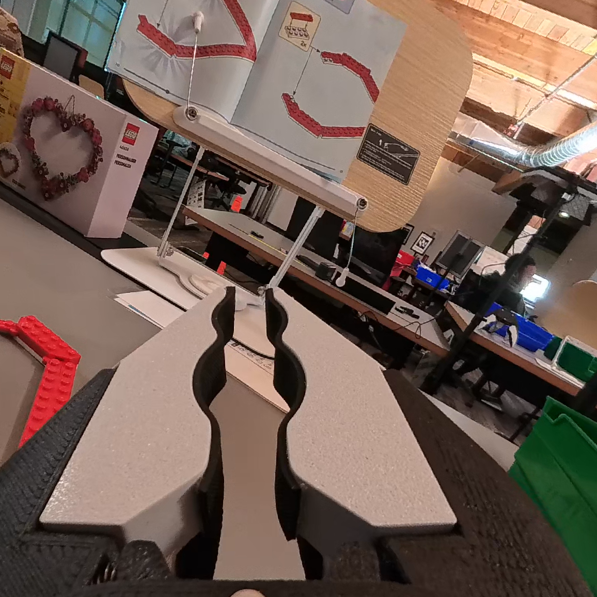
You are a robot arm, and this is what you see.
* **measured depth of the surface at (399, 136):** 48 centimeters
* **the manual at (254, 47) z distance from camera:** 41 centimeters
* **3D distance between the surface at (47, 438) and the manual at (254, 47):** 42 centimeters
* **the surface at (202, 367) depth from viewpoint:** 10 centimeters
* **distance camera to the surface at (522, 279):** 342 centimeters
